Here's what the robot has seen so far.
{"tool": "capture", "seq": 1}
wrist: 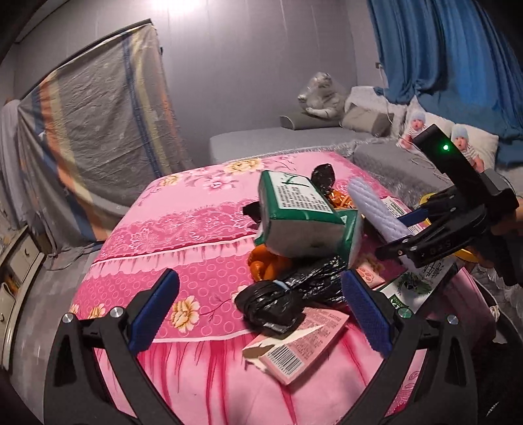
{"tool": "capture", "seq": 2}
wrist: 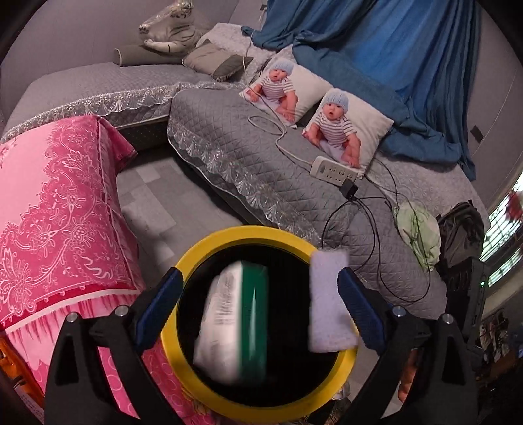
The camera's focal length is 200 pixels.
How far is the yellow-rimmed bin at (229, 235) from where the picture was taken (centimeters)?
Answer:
27.0
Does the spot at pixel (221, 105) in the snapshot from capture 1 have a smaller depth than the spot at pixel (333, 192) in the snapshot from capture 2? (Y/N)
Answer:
N
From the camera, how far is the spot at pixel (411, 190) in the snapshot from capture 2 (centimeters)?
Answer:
91.3
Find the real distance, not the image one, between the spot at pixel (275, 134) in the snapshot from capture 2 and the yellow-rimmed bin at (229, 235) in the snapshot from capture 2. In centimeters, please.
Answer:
66.3
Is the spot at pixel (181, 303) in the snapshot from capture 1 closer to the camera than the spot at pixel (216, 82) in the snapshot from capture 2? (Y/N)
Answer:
Y
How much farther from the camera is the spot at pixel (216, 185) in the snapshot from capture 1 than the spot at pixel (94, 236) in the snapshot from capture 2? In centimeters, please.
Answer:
38.7
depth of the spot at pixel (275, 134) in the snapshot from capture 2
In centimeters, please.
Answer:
81.4
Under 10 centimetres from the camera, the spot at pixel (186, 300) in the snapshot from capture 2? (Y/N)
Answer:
N
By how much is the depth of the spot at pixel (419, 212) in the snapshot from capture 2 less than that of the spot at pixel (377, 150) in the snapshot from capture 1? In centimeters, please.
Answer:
41.0
